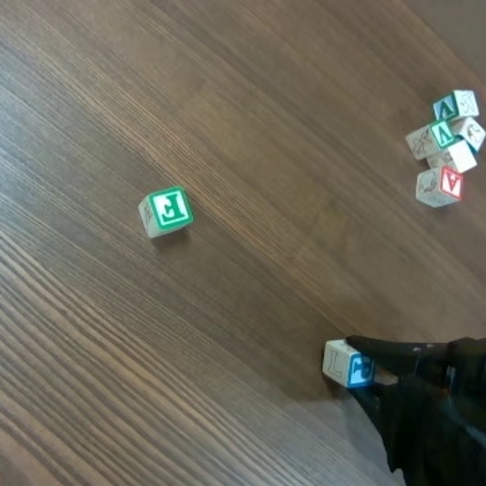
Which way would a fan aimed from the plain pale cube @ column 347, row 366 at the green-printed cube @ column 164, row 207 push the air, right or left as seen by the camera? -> left
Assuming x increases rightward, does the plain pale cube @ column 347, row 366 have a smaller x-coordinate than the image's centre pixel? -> no
